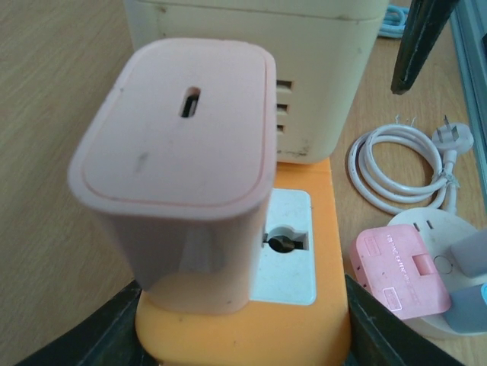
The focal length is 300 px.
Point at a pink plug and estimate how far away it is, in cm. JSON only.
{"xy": [178, 130], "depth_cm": 4.7}
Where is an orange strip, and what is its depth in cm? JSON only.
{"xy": [328, 251], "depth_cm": 7.7}
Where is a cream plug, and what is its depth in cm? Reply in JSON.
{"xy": [202, 145], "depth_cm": 4.5}
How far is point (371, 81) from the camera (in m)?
0.385
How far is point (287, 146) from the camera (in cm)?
8.4
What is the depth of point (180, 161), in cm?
4.4
